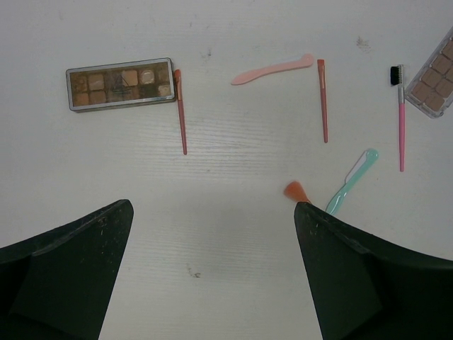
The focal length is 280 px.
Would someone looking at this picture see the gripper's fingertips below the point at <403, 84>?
Yes.
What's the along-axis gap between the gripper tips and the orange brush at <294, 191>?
The orange brush at <294, 191> is 0.118 metres ahead.
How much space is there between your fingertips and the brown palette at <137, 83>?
0.245 metres, roughly.
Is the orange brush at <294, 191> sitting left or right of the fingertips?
I'm going with right.
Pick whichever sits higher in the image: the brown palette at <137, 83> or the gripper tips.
The brown palette at <137, 83> is higher in the image.
